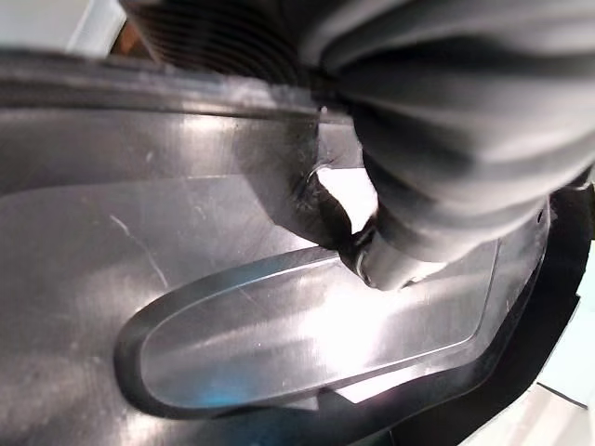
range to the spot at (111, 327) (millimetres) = 76
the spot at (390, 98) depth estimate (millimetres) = 46
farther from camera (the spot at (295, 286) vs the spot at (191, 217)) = spot at (295, 286)
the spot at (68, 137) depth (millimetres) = 60
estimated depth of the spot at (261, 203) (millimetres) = 83
